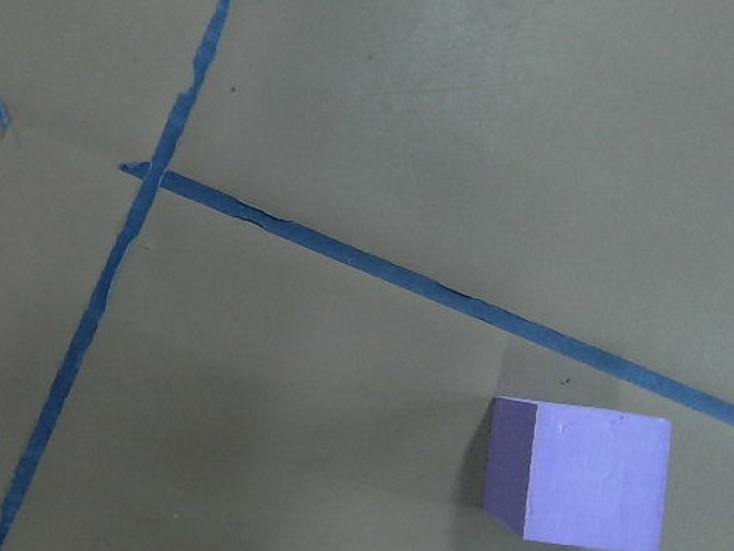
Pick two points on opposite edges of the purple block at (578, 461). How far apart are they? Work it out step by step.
Real size ≈ 6.0 cm
Edges: (568, 544), (585, 407)
Size in the image = √((585 - 568)² + (544 - 407)²) = 138 px
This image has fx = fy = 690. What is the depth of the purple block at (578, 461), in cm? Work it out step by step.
Depth = focal length · real size / size in the image = 690 · 6.0 / 138 = 30.0 cm
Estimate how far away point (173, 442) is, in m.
0.364
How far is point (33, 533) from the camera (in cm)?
36.4
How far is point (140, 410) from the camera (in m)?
0.364
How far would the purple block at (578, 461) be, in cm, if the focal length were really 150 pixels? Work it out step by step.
Depth = focal length · real size / size in the image = 150 · 6.0 / 138 = 6.5 cm
